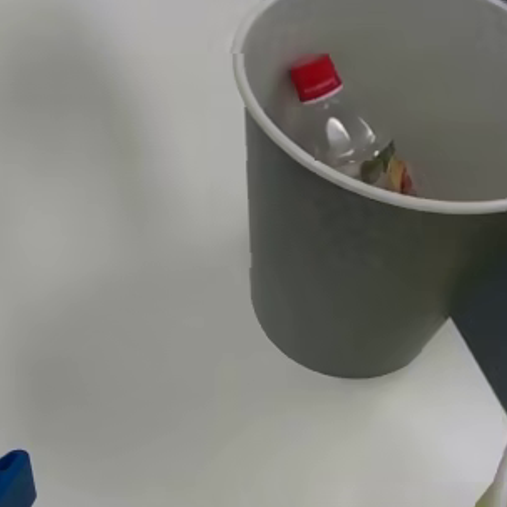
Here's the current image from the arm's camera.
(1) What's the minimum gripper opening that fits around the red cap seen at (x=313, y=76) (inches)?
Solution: About 1.1 in.
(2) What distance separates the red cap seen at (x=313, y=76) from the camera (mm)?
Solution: About 431 mm.
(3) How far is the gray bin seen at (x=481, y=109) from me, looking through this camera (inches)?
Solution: About 18.3 in.
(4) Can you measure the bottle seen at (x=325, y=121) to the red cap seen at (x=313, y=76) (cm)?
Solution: About 3.0 cm.
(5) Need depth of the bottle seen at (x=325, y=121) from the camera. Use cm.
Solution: About 43.7 cm.
